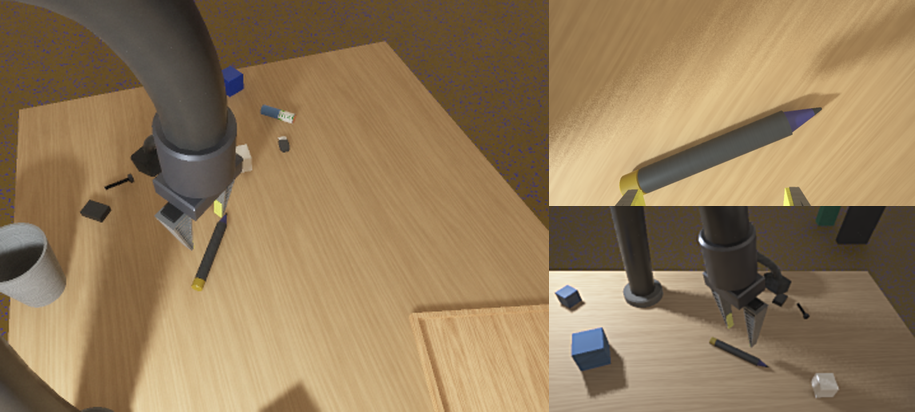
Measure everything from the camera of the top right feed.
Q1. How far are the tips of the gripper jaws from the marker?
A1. 0.045 meters

